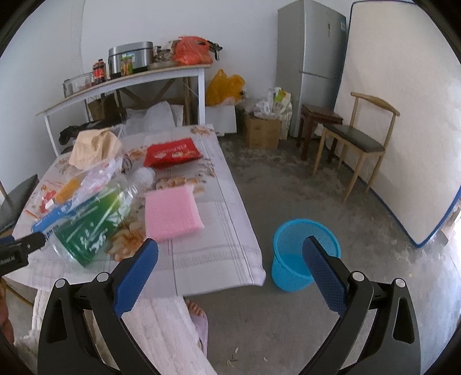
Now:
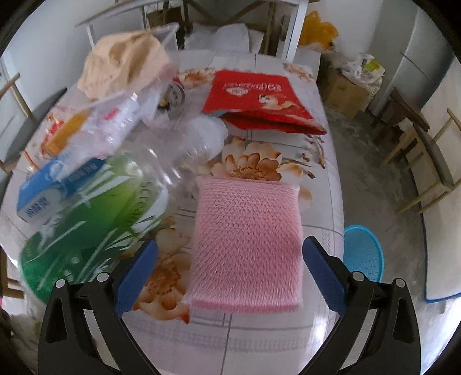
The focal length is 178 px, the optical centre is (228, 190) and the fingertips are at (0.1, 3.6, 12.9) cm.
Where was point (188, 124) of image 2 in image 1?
[136, 172]
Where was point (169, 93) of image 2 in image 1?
[124, 163]
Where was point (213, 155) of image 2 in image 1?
[149, 184]
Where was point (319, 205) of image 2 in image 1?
[211, 192]
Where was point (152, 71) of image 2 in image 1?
[114, 151]
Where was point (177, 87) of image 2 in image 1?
[127, 159]
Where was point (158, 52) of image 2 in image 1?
[116, 141]
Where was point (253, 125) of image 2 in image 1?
[169, 166]
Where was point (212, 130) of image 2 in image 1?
[146, 171]
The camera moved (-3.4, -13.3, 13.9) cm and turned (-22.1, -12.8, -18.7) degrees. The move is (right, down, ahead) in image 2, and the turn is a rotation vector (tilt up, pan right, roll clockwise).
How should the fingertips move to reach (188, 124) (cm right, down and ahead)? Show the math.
Same point in image 1: (136, 172)
Lens distortion: too large to triangulate
Depth by eye ≈ 13.9 cm
Right of the camera ≈ -3.4 cm
Down from the camera ≈ -5.5 cm
From the fingertips = (right, down, depth) - fingertips = (-3.4, -5.5, 13.9) - (0.1, 3.6, 12.9) = (-3.5, -9.1, 1.0) cm
Would the fingertips close on that exact spot? no
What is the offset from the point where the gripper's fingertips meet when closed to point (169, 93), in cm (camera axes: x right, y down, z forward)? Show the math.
Same point in image 1: (124, 163)
Lens distortion: significant, but it mostly cancels in the depth
Without the rotation = (124, 163) rotated by (22.1, 12.8, 18.7) degrees = (185, 62)
Shift in y = 62 - 93 = -31 px
Pixels from centre = 62 - 190 = -128 px
Depth = (focal length · move down - pixels from centre · move ahead) / shift = (178 · (-13.3) - (-128) · 13.9) / (-31) = (-2367.4 - (-1779.2)) / (-31) = -588.2 / (-31) = 19.0 cm
Right of the camera ≈ -7.4 cm
Down from the camera ≈ -12.0 cm
From the fingertips = (right, down, depth) - fingertips = (-7.4, -12.0, 19.0) - (0.1, 3.6, 12.9) = (-7.5, -15.6, 6.1) cm
Would the fingertips close on that exact spot? no
